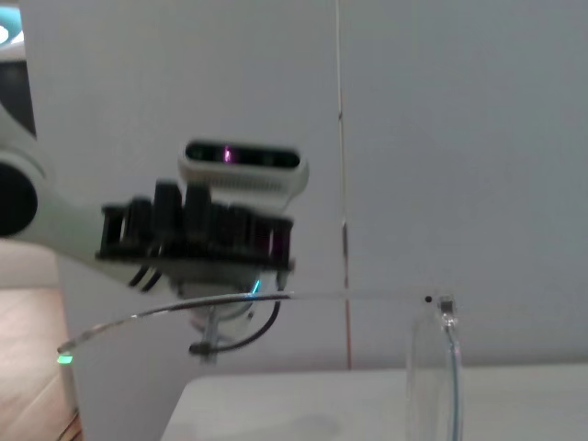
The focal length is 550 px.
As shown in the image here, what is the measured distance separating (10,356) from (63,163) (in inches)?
106.09

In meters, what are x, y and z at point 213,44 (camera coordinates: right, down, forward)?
(-0.113, -0.231, 0.728)

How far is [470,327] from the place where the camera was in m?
0.81

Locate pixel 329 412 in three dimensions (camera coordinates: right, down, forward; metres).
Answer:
(0.036, 0.236, 0.689)

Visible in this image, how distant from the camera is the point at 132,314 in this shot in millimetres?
807

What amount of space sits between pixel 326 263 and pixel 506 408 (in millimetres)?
293

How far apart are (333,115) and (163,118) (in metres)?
0.23

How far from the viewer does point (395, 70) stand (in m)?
0.73

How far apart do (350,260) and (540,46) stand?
373 millimetres

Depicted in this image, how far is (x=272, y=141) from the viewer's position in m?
0.75

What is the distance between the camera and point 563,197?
0.75m

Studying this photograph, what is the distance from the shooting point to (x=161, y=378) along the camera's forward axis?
82.5 cm

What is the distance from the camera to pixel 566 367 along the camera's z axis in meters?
0.78

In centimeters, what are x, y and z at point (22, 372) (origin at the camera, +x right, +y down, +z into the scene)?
(-138.8, 75.5, 280.8)

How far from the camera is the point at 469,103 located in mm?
741

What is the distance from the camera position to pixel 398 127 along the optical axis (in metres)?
0.75

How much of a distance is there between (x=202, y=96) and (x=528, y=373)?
58.0 centimetres

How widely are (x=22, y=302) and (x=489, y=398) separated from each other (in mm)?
3907
